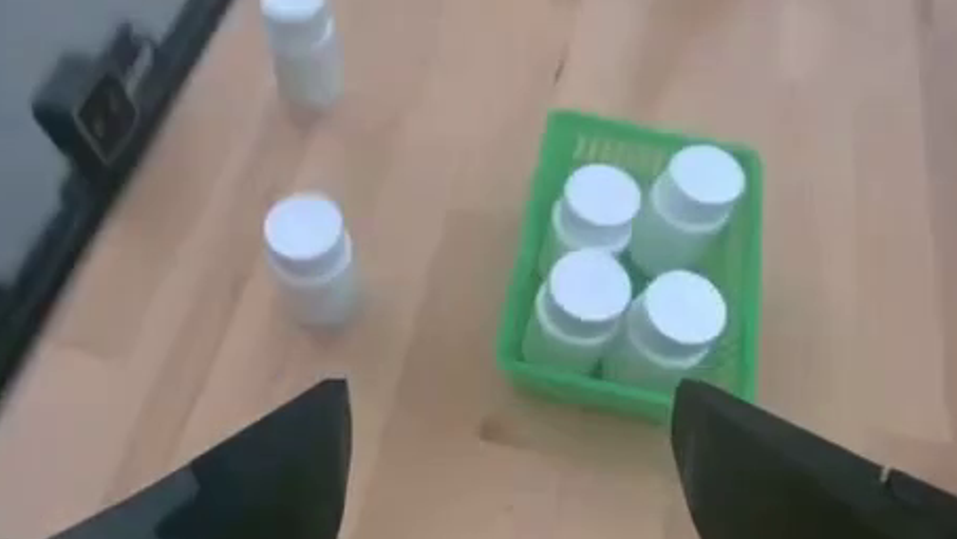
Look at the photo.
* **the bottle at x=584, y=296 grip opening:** 0.04 m.
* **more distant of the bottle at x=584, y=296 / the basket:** The basket.
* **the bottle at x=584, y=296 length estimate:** 0.06 m.
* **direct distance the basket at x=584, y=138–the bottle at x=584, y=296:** 0.12 m.
